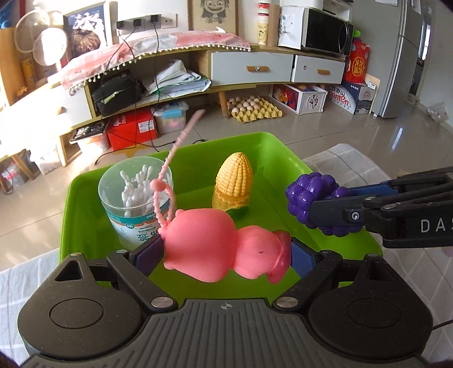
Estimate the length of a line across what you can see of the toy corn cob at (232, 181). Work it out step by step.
Physical size ≈ 3.5 cm
Edges: (215, 178), (252, 185)
Size in pixels = √((252 − 215)² + (185 − 178)²) = 38 px
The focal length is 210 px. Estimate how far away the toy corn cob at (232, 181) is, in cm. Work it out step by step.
Depth = focal length × physical size ÷ size in pixels = 210 × 3.5 ÷ 38 = 19.3 cm
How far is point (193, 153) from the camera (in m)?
0.239
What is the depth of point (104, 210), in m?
0.231
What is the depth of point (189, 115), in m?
1.110
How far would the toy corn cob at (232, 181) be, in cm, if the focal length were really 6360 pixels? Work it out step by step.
Depth = focal length × physical size ÷ size in pixels = 6360 × 3.5 ÷ 38 = 585.8 cm
